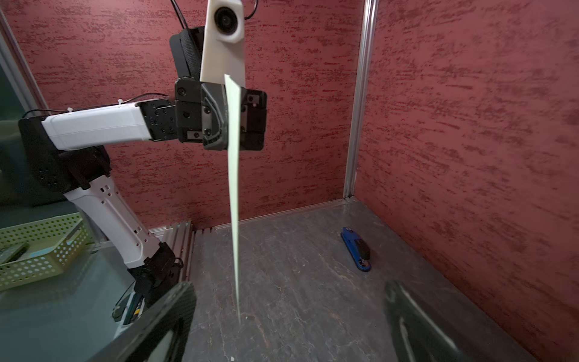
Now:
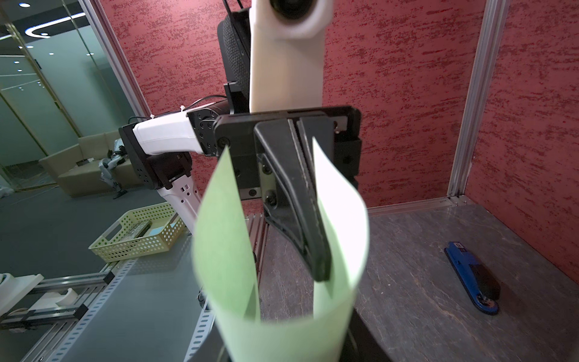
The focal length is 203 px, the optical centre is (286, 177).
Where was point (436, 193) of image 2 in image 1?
[336, 195]
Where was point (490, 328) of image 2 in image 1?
[365, 279]
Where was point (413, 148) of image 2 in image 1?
[319, 160]
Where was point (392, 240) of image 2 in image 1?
[306, 232]
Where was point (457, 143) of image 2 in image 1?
[347, 158]
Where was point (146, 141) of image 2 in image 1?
[63, 135]
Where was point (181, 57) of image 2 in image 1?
[99, 52]
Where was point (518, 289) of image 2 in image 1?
[381, 252]
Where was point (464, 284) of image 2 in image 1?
[352, 255]
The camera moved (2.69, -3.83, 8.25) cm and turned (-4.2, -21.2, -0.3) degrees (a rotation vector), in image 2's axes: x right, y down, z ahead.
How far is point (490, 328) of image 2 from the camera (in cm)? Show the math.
Match in image 1: (365, 279)
Lens distortion: small, but non-square pixels can throw off triangulation
Depth ≈ 39.3 cm
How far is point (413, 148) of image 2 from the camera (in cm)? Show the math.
Match in image 1: (319, 160)
Lens distortion: small
With the camera's turn undone = (319, 160) rotated by (4.2, 21.2, 0.3) degrees = (406, 142)
Parallax in x = 406 − 413 = -7 px, too small to triangulate
Depth ≈ 69.3 cm
